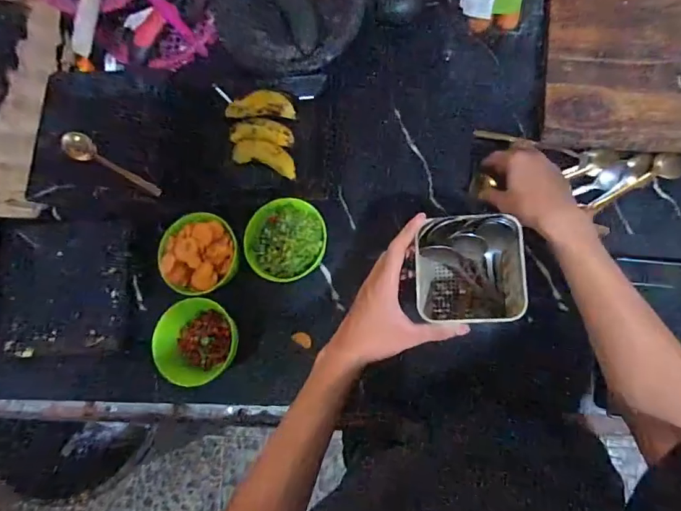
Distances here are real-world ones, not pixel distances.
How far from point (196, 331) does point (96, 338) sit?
0.192 m

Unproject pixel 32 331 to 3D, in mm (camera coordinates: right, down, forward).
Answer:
(-461, 116, 753)

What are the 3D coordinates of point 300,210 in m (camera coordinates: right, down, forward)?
(-0.051, -0.061, 0.631)

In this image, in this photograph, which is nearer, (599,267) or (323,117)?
(599,267)

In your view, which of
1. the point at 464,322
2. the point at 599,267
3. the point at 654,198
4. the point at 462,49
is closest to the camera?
the point at 599,267

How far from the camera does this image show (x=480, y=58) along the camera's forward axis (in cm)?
66.8

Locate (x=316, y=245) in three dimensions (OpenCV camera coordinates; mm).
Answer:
(-30, -13, 625)

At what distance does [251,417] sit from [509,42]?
660 mm

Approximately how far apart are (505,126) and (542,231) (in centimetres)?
24.2

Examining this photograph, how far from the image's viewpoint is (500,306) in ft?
1.879

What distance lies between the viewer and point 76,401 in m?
0.735

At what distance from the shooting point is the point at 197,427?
2.098ft

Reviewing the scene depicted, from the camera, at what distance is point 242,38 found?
71.4 cm

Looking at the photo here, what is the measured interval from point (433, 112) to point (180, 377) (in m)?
0.513

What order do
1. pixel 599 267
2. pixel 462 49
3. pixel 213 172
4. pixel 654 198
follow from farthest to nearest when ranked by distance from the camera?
pixel 213 172 > pixel 462 49 > pixel 654 198 > pixel 599 267

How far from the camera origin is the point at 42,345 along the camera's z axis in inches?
29.36

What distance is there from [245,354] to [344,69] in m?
0.428

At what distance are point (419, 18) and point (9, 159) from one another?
64.8cm

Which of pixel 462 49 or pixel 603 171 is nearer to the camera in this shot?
pixel 603 171

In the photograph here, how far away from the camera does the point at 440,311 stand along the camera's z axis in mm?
599

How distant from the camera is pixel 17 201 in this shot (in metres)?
0.741

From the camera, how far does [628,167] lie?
0.575 m

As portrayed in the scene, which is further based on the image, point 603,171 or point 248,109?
point 248,109
